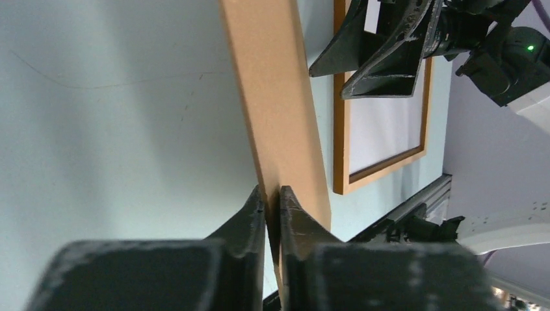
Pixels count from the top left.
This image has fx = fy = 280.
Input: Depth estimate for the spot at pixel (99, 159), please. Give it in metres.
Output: 0.235 m.
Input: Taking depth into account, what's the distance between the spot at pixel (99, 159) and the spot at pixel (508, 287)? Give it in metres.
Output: Looks like 1.042 m.
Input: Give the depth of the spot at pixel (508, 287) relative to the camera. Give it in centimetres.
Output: It's 77.9 cm away.
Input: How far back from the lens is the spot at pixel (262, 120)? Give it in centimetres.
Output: It's 13.1 cm away.
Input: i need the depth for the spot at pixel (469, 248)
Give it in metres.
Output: Its depth is about 0.542 m.
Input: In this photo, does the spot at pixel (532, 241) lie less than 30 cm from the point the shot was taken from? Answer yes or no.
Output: No
